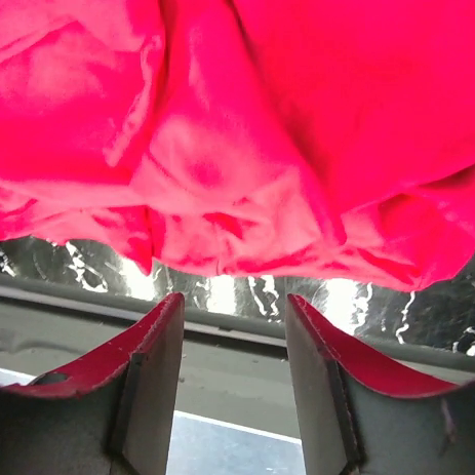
<question>How far are the tips of the gripper jaws from the red cloth near (351, 139)?</question>
<answer>93 mm</answer>
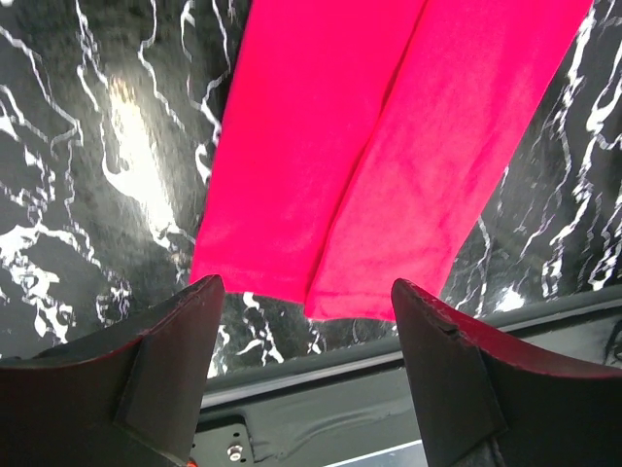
<question>How far are the tips of the gripper jaws from the red cloth near (376, 117)?</question>
<answer>141 mm</answer>
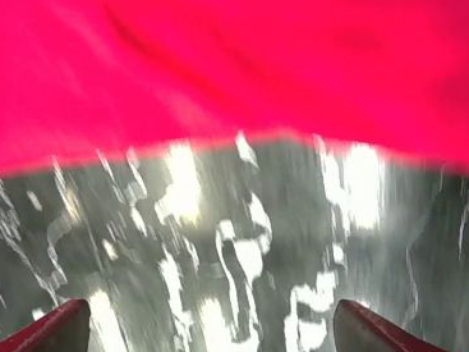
<question>How far are the tips of the gripper jaws from the red cloth near (8, 51)?</question>
<answer>151 mm</answer>
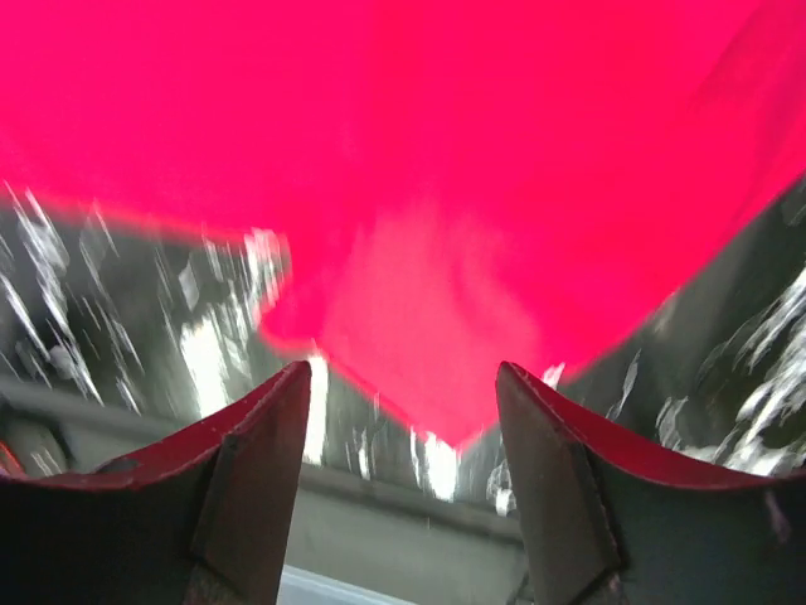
<question>How far are the tips of the gripper jaws from the red cloth near (491, 179)?</question>
<answer>131 mm</answer>
